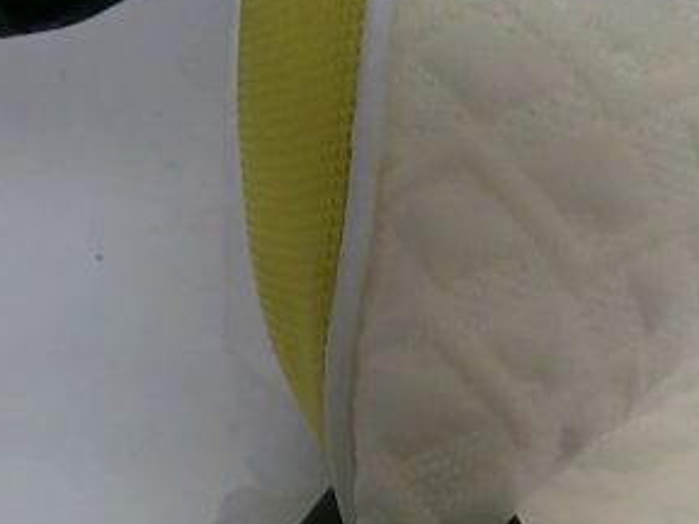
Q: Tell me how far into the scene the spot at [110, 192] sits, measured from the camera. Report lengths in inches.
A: 15.6 inches
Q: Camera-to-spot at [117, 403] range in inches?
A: 15.7 inches
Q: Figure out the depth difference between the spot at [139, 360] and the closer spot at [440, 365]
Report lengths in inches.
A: 11.7 inches
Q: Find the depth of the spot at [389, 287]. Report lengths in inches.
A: 3.8 inches
